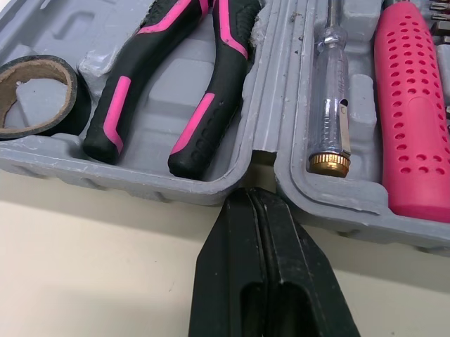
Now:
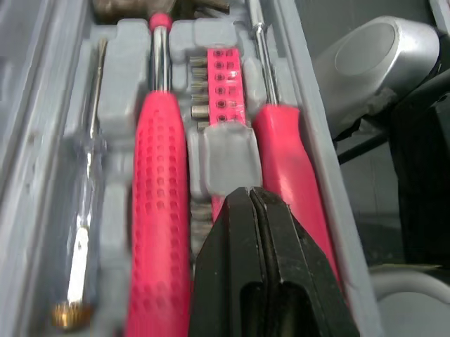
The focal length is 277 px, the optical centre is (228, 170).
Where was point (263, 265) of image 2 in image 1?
on the gripper
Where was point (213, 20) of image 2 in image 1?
out of view
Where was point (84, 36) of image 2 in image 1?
out of view
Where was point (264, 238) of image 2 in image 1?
on the gripper
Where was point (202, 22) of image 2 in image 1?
out of view
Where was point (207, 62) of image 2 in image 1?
out of view
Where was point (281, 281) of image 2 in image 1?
on the gripper
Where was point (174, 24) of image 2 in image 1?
out of view
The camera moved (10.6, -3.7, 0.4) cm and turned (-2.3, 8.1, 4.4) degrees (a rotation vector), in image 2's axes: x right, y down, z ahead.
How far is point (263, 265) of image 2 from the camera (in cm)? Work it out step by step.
In image 1: it moves with the camera, so can't triangulate
Estimated depth ≈ 6.2 cm
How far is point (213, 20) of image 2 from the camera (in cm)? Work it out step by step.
In image 1: out of view, so can't triangulate
Estimated depth ≈ 14.1 cm
